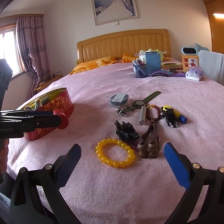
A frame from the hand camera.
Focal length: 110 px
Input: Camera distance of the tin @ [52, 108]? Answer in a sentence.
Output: The tin @ [52, 108] is at a depth of 28.5 cm.
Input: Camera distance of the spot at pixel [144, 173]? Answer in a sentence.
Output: The spot at pixel [144, 173] is at a depth of 13.9 cm.
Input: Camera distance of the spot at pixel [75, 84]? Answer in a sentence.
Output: The spot at pixel [75, 84] is at a depth of 81.7 cm.
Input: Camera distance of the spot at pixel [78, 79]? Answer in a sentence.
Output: The spot at pixel [78, 79] is at a depth of 104.6 cm.
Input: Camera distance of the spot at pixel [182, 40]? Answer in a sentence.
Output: The spot at pixel [182, 40] is at a depth of 131.3 cm.
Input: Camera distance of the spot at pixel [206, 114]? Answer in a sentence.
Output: The spot at pixel [206, 114] is at a depth of 21.9 cm.
